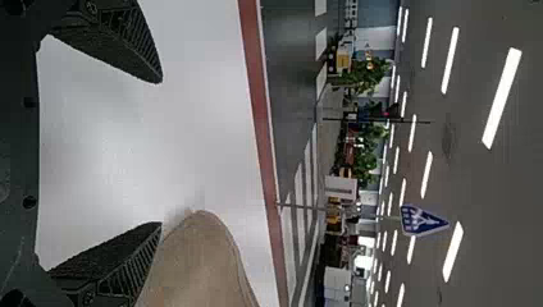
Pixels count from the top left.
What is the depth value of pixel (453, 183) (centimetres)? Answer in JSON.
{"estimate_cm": 490.5}

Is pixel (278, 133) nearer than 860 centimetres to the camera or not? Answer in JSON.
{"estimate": true}

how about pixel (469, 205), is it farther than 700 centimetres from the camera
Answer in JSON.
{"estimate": false}

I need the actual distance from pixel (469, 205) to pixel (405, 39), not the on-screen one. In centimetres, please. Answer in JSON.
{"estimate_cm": 912.9}

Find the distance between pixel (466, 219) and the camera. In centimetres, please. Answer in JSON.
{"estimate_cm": 429.7}

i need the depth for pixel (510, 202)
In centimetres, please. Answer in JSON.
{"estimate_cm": 314.3}

